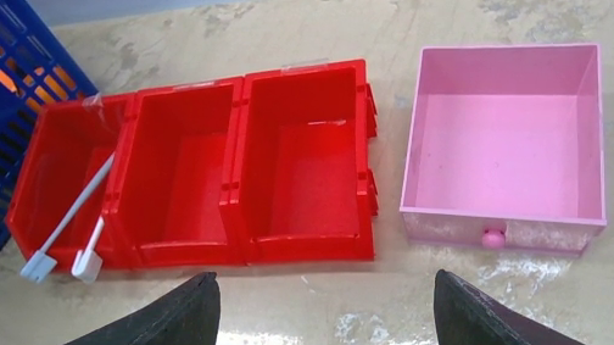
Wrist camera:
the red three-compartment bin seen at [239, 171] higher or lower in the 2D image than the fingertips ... higher
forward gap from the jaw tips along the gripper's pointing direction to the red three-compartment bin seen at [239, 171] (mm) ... 224
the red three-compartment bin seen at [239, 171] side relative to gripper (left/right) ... left
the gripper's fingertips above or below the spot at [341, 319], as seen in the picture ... above
